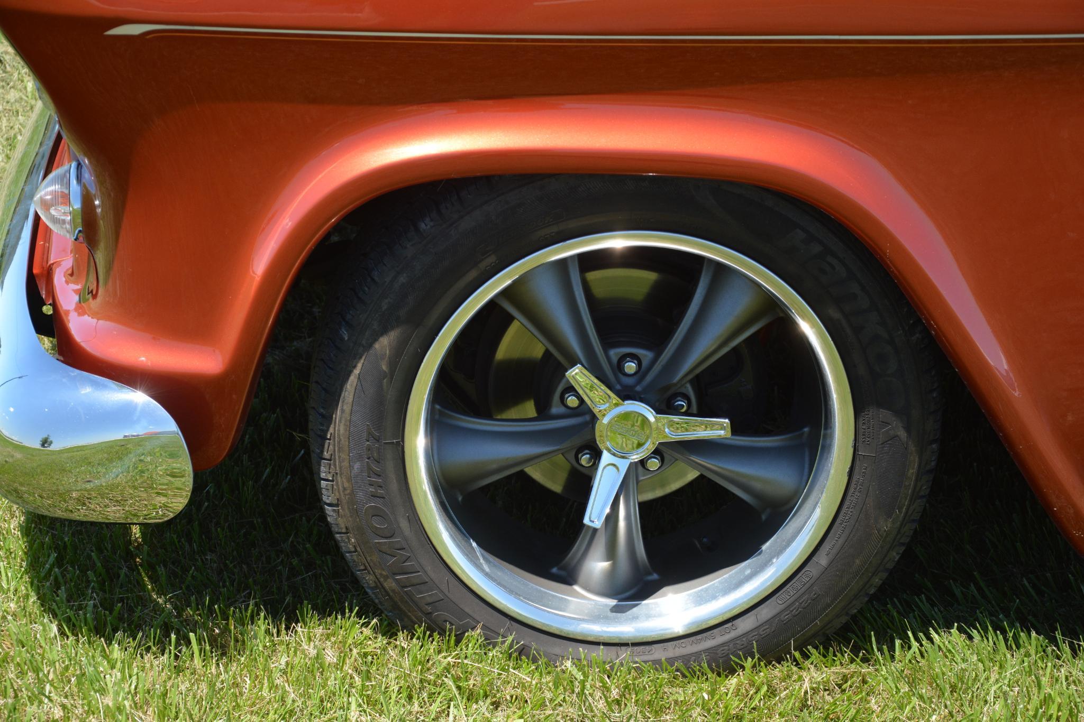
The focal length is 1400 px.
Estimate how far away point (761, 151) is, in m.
1.435
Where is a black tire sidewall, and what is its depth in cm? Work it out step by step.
Pixel: (598, 211)
Edges: (337, 385), (927, 406)
Size in pixels = √((927 − 337)² + (406 − 385)²) = 590 px
Actual size ≈ 66.8 cm
Distance from the camera = focal length × actual size ÷ size in pixels = 1400 × 66.8 ÷ 590 = 158.5 cm
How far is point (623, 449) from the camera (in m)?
1.691
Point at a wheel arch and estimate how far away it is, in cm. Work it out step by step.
Pixel: (700, 158)
Edges: (343, 139), (1071, 463)
Size in pixels = √((1071 − 343)² + (463 − 139)²) = 797 px
Actual size ≈ 82.2 cm
Distance from the camera = focal length × actual size ÷ size in pixels = 1400 × 82.2 ÷ 797 = 144.4 cm
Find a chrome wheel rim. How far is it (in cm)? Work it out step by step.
Pixel: (615, 546)
Edges: (416, 507), (852, 416)
Size in pixels = √((852 − 416)² + (507 − 416)²) = 445 px
Actual size ≈ 54.1 cm
Distance from the camera = focal length × actual size ÷ size in pixels = 1400 × 54.1 ÷ 445 = 170.2 cm
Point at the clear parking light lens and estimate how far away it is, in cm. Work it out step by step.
Pixel: (62, 200)
Edges: (61, 235), (64, 166)
Size in pixels = √((64 − 61)² + (235 − 166)²) = 69 px
Actual size ≈ 8.2 cm
Distance from the camera = focal length × actual size ÷ size in pixels = 1400 × 8.2 ÷ 69 = 166.4 cm
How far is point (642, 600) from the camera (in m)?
1.737
